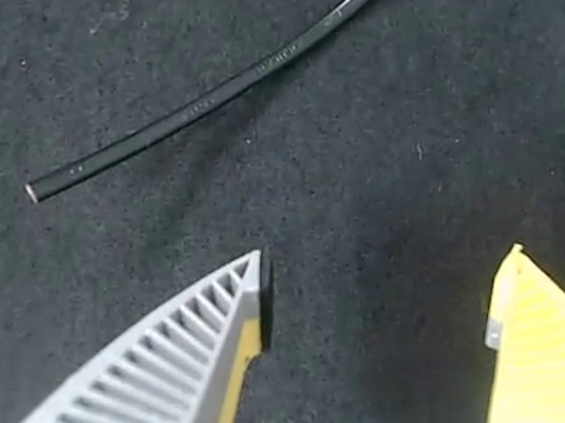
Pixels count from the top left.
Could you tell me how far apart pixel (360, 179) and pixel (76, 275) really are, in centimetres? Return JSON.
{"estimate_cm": 8.1}

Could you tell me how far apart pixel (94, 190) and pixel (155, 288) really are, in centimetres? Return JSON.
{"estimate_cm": 3.3}

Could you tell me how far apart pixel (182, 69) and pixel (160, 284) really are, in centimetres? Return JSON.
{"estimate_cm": 6.0}

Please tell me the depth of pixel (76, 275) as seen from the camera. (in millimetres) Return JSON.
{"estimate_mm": 176}

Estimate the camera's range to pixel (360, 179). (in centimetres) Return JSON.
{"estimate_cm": 16.5}

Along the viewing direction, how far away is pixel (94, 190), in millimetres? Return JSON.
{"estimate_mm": 179}

